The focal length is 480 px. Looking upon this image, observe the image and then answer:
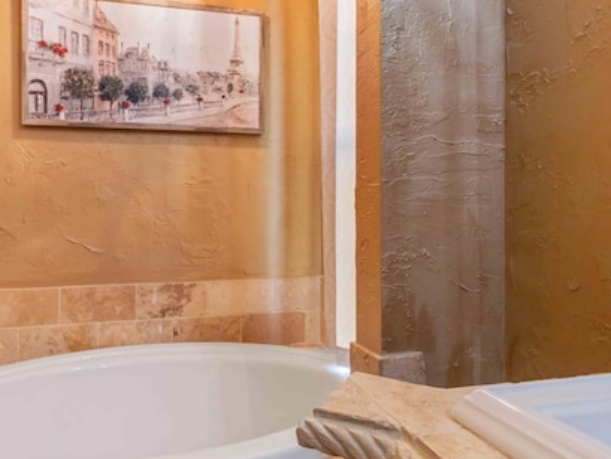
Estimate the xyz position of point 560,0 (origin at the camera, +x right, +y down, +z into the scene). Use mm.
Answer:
(514, -465, 1009)

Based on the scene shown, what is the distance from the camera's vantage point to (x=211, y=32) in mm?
1983

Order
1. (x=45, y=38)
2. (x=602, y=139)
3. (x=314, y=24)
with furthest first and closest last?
(x=314, y=24) > (x=45, y=38) > (x=602, y=139)

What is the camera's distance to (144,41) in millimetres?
1878

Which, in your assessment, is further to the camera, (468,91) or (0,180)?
(0,180)

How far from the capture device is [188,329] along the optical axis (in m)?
1.98

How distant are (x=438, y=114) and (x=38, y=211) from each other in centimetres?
152

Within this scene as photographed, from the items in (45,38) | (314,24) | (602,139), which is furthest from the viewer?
(314,24)

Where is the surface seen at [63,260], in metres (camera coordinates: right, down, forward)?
(-0.94, 0.12, 1.82)

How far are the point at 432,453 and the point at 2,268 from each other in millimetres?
1794

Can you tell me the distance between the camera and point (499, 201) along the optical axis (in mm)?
1123

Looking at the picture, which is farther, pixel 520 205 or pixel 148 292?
pixel 148 292

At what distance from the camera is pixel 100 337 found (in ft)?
6.06

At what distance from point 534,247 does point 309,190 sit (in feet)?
4.01

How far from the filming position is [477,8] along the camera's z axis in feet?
3.53

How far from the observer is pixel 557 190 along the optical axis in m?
1.04

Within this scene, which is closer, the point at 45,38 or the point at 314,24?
the point at 45,38

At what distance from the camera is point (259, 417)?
185 cm

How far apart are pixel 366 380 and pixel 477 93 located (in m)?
0.73

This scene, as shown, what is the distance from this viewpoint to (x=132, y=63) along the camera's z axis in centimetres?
187

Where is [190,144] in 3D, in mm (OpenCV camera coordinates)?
(-489, -361, 1992)

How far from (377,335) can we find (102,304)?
4.11ft

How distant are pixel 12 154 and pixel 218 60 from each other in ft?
2.97
